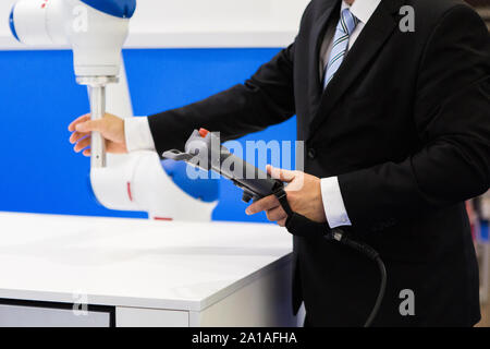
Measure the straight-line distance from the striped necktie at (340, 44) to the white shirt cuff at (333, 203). around 0.3 m
